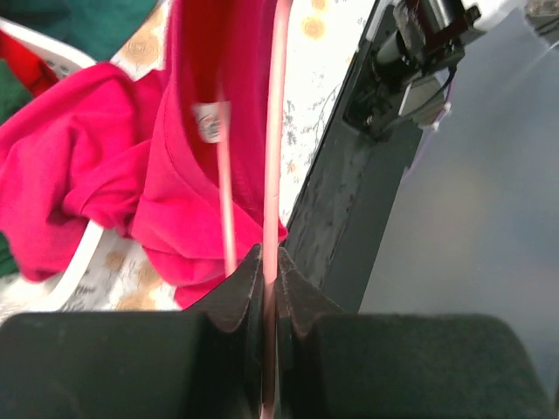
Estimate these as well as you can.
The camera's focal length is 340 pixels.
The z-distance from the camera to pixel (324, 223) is 16 in.
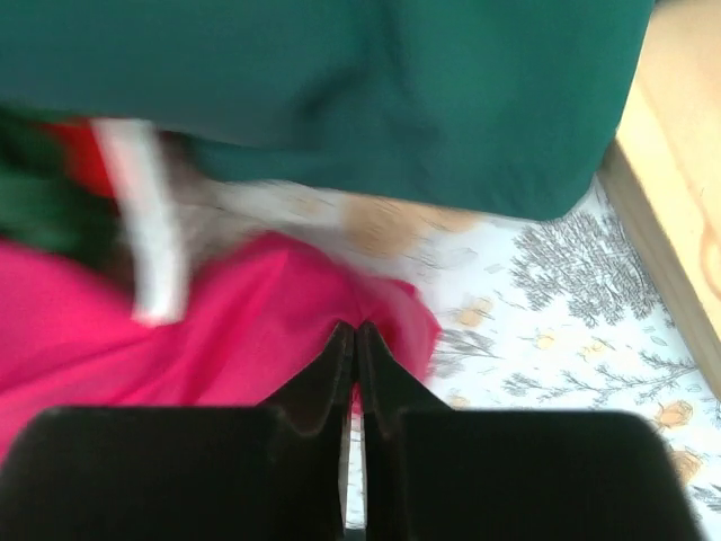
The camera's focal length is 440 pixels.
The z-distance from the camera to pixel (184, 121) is 5 in.
